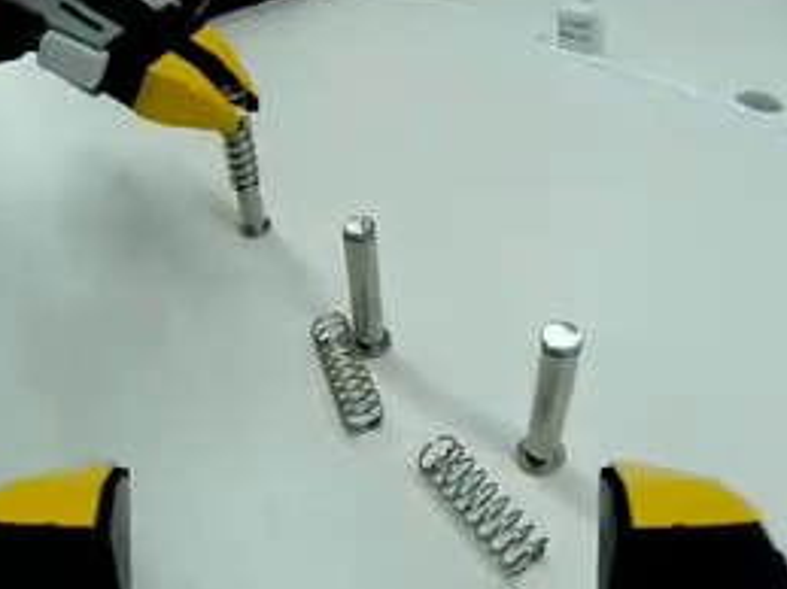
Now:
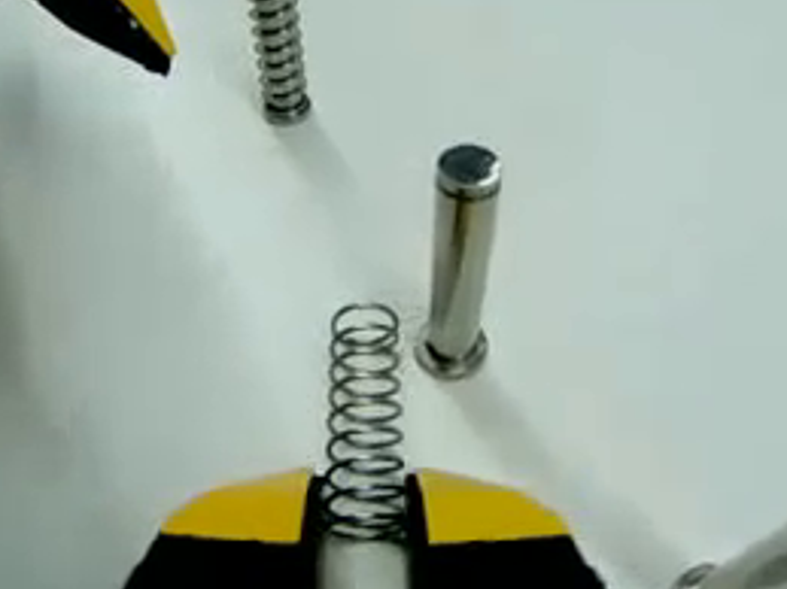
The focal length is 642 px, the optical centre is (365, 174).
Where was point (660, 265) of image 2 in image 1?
[497, 286]
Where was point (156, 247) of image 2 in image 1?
[182, 312]
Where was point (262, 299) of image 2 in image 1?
[255, 331]
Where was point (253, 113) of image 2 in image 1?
[231, 232]
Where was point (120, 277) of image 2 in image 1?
[162, 331]
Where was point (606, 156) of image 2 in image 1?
[462, 230]
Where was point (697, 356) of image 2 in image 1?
[522, 330]
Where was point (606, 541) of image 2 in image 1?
[472, 426]
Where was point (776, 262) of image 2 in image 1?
[579, 275]
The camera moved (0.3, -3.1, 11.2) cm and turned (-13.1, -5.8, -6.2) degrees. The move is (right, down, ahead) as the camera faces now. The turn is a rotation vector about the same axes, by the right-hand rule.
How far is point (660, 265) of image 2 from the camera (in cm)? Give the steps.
Same point in image 1: (497, 286)
Lens distortion: too large to triangulate
Depth by eye ≈ 16.0 cm
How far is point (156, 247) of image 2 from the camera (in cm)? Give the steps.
Same point in image 1: (182, 312)
Lens distortion: too large to triangulate
Depth by eye ≈ 17.3 cm
